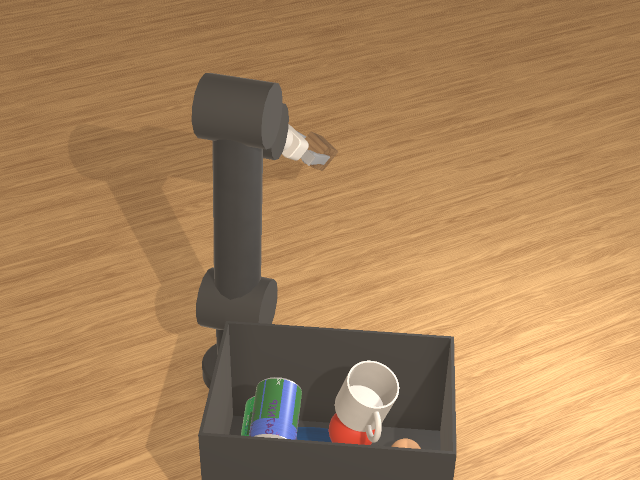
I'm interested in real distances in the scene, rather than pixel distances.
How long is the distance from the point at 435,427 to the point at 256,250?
17.58 inches

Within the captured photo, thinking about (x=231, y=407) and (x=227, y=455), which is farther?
(x=231, y=407)

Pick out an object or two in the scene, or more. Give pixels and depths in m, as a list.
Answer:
- mug [371, 392]: 1.745 m

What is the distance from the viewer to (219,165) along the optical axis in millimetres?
1719

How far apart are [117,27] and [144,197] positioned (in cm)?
93.6

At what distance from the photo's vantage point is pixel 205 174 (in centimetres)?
255.1

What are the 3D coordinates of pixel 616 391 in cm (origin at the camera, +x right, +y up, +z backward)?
(54.9, -28.1, -197.1)

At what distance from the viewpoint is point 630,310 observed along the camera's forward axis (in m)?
2.162

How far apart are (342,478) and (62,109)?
5.113ft

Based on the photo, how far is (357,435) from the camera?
1.707 m

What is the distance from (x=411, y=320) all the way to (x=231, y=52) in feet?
4.144

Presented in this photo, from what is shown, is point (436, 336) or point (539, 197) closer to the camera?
point (436, 336)

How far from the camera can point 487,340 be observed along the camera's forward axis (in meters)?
2.081

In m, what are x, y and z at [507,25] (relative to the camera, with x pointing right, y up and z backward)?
(0.573, 0.656, -3.255)

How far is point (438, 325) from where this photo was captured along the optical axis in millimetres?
2115

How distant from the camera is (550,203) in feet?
8.109

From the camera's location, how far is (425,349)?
1.772 meters

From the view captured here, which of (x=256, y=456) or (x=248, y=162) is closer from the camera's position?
(x=256, y=456)
